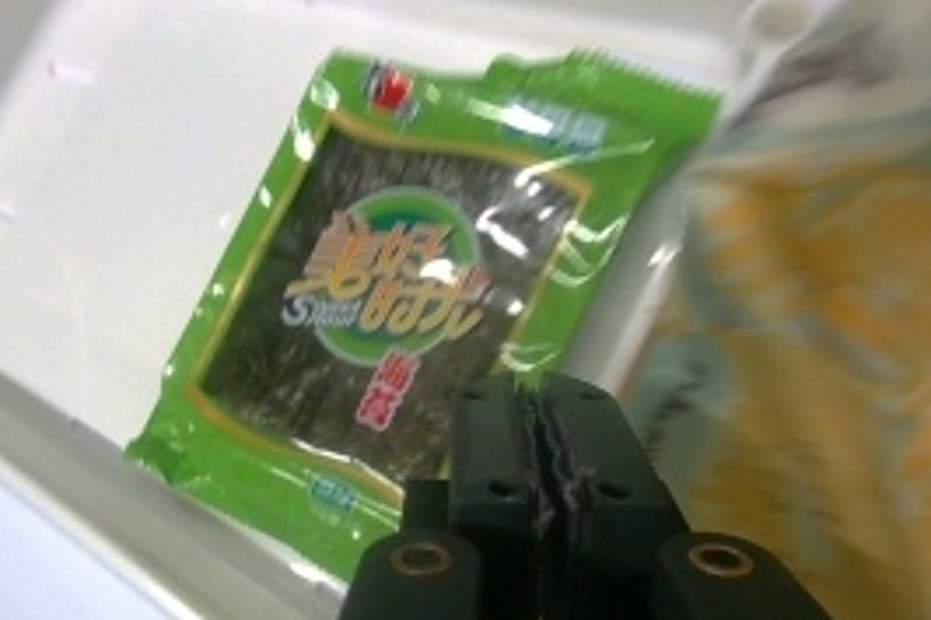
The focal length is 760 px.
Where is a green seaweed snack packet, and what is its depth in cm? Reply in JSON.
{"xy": [453, 187], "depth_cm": 21.2}
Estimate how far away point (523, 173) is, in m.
0.204
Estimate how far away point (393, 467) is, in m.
0.199
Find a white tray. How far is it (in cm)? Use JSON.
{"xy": [5, 250], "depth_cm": 30.3}
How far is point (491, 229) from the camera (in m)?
0.205
